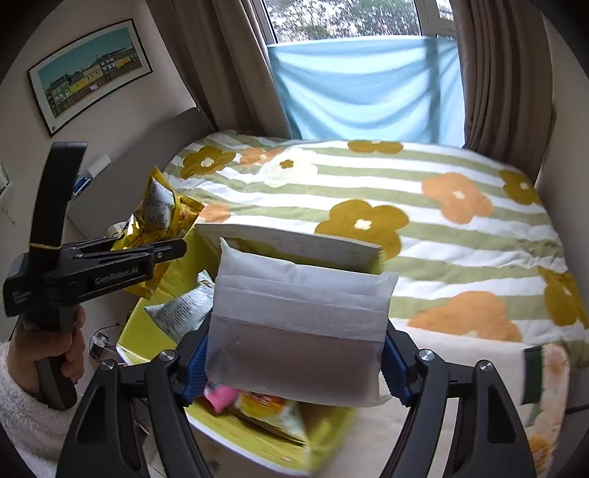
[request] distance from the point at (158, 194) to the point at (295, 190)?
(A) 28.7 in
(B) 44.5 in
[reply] (A)
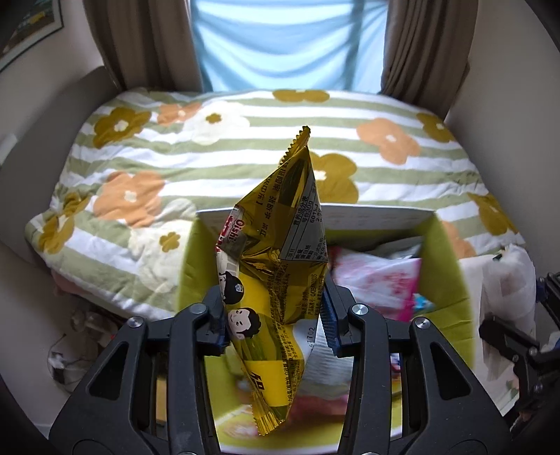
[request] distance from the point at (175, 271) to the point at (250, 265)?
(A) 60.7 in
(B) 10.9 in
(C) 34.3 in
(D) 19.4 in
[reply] (D)
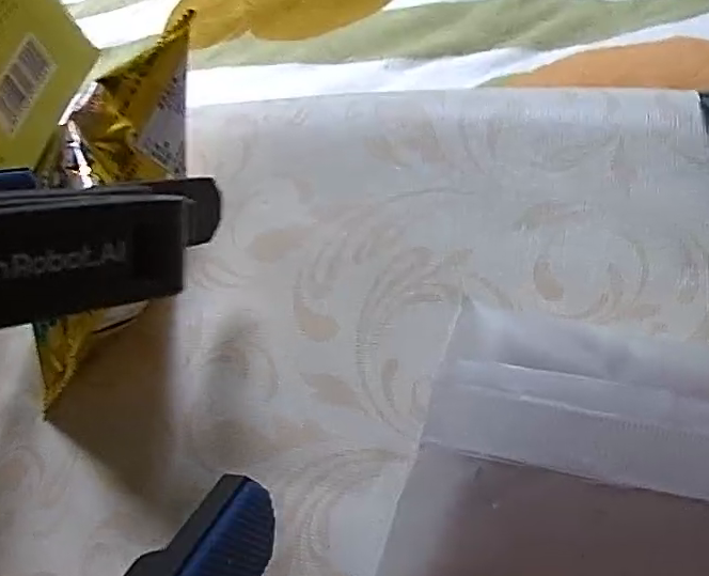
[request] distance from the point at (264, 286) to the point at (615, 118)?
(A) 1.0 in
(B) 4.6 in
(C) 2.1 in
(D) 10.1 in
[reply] (B)
